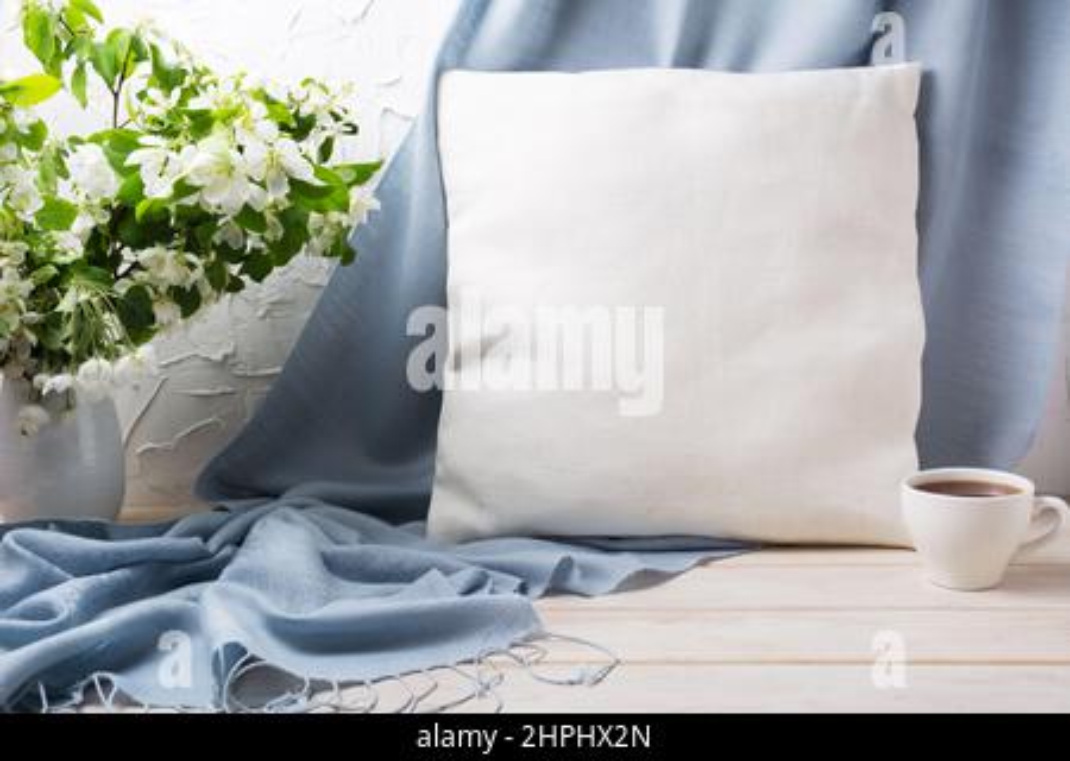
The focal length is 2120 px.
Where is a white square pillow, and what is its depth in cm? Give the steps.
Position in the image: (681, 300)
Opposite edges: (438, 438), (914, 186)
Size in pixels = √((914 − 438)² + (438 − 186)²) = 539 px
Real size ≈ 41.4 cm
Depth = focal length × real size ÷ size in pixels = 2120 × 41.4 ÷ 539 = 162.8 cm
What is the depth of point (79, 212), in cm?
159.1
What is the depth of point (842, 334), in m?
1.63
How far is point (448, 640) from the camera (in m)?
1.46
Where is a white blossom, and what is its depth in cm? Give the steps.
Position in the image: (222, 177)
Opposite edges: (193, 146), (250, 205)
Size in pixels = √((250 − 193)² + (205 − 146)²) = 82 px
Real size ≈ 5.9 cm
Depth = focal length × real size ÷ size in pixels = 2120 × 5.9 ÷ 82 = 152.5 cm
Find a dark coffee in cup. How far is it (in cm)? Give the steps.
Position in the image: (968, 488)
Opposite edges: (916, 486), (1018, 491)
Size in pixels = √((1018 − 916)² + (491 − 486)²) = 102 px
Real size ≈ 7.6 cm
Depth = focal length × real size ÷ size in pixels = 2120 × 7.6 ÷ 102 = 158.0 cm
